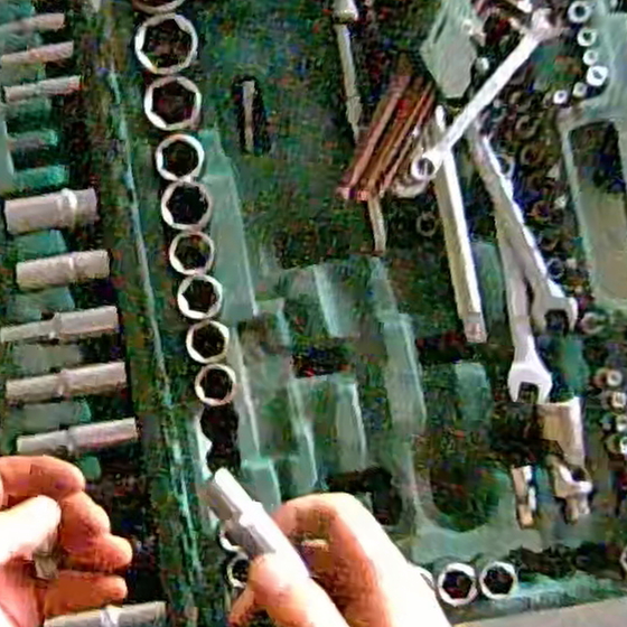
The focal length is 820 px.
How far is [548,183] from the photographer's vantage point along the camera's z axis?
0.53 metres

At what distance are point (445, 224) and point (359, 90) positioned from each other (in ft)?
0.32

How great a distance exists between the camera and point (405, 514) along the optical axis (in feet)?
1.66

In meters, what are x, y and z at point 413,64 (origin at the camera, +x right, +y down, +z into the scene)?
(0.055, -0.144, 0.498)

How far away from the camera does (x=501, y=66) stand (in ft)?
1.73

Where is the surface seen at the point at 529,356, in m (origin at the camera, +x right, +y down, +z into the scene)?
(0.123, 0.026, 0.516)

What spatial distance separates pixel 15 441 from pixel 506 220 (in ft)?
1.08

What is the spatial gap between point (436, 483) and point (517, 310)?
0.11 meters

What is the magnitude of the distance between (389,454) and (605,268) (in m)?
0.17

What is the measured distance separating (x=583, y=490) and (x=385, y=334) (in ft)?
0.47

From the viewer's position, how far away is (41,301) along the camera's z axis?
48.7 cm

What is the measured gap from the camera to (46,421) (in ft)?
1.58

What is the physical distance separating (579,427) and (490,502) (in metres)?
0.07

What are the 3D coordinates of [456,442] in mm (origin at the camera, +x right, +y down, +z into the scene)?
(82, 78, 512)

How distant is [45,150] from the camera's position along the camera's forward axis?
19.48 inches

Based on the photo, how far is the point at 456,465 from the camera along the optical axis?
51.2cm

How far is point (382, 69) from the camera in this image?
513 mm

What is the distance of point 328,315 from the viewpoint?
0.52 m
